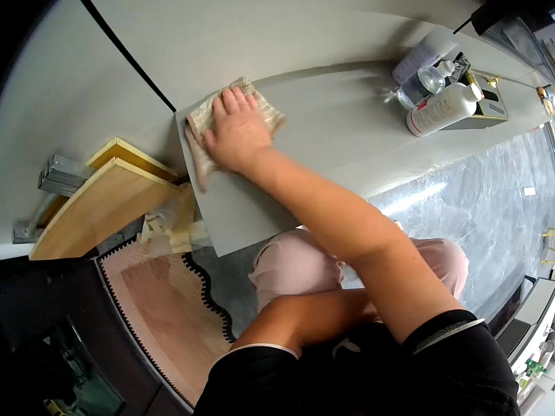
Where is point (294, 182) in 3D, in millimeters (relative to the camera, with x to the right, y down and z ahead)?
(22, -32, 275)

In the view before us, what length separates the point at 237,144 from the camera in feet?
0.954

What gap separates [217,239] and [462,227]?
1.213m

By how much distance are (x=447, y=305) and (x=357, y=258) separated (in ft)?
0.438

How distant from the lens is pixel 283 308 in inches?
9.83

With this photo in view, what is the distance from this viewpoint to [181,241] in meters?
0.689

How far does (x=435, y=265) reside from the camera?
1.024 feet

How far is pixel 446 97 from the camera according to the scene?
0.740 ft

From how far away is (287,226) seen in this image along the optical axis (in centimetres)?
33.7

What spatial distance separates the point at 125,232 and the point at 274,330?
0.845m

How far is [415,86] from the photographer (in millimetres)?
327

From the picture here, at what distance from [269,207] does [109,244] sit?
0.841 meters

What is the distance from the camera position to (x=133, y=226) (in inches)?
29.31

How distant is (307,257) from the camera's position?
0.959 feet

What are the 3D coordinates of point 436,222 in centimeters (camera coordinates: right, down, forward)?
(75.6, 6.9, 81.6)

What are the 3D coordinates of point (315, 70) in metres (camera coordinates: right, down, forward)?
(0.069, -0.284, 0.370)
